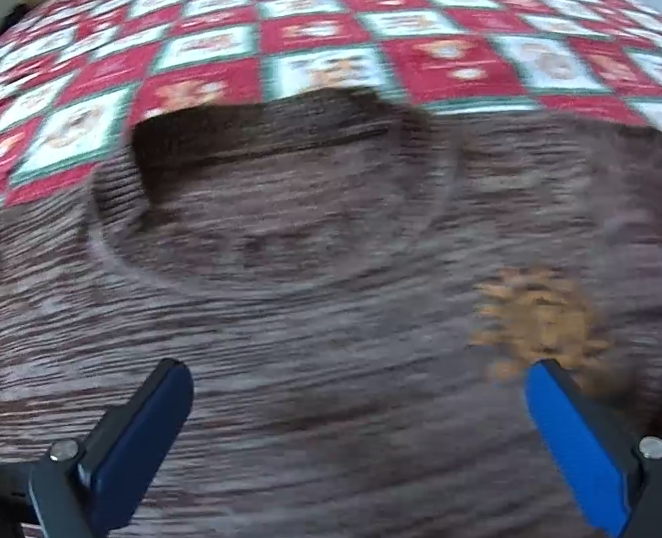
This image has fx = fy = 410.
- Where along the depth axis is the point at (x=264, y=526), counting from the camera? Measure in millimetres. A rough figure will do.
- 105 mm
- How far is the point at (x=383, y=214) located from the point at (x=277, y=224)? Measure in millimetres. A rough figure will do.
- 47 mm
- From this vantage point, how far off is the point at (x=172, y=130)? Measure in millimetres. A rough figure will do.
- 197 mm
